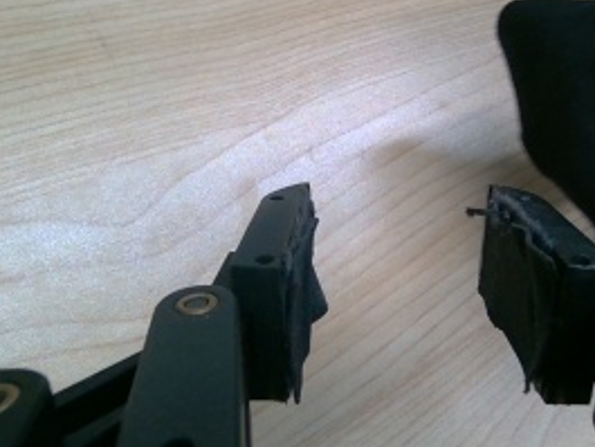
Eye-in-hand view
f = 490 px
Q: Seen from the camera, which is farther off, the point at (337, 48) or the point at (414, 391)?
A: the point at (337, 48)
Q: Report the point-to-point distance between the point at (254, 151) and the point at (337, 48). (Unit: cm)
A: roughly 4.8 cm
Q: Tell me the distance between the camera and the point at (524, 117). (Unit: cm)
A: roughly 11.0 cm
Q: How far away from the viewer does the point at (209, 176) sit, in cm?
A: roughly 14.2 cm
